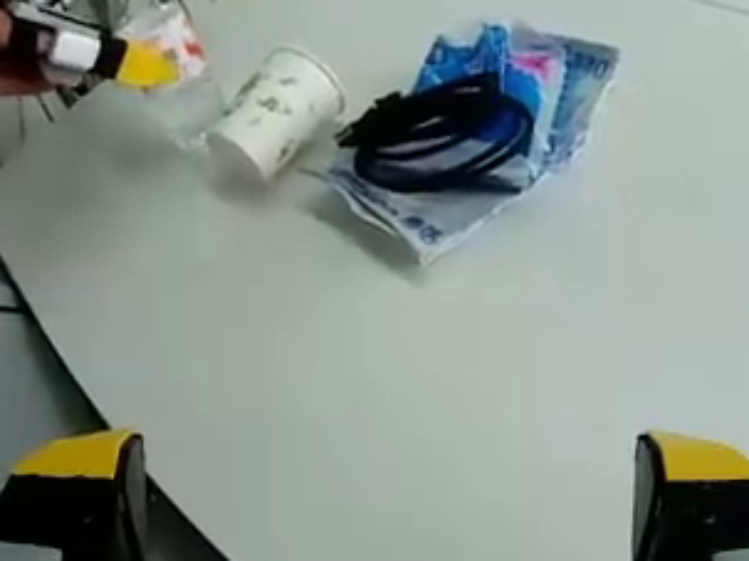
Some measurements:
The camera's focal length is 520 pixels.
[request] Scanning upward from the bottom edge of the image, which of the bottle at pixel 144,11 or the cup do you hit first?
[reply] the cup
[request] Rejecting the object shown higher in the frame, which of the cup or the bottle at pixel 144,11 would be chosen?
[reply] the cup
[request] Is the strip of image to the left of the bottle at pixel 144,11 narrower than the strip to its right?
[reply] yes
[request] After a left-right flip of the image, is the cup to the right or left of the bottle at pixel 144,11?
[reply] left
